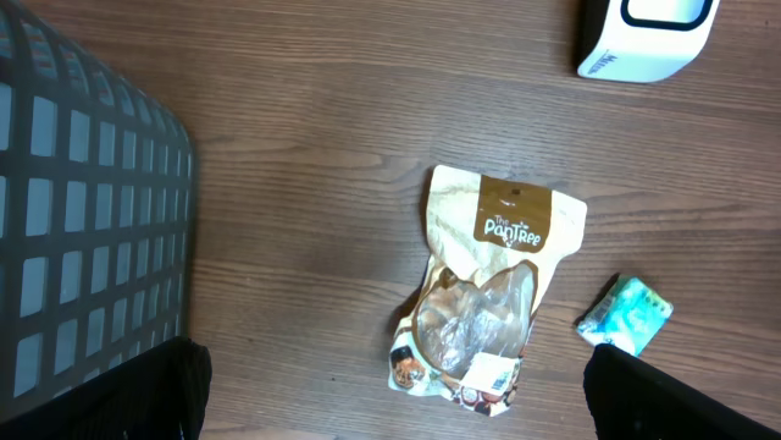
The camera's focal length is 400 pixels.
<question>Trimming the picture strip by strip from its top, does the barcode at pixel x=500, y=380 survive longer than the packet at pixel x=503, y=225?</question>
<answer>Yes.</answer>
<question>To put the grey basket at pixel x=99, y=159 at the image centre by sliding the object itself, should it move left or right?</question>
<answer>Right.</answer>
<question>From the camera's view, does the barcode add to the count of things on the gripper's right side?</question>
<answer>Yes.</answer>
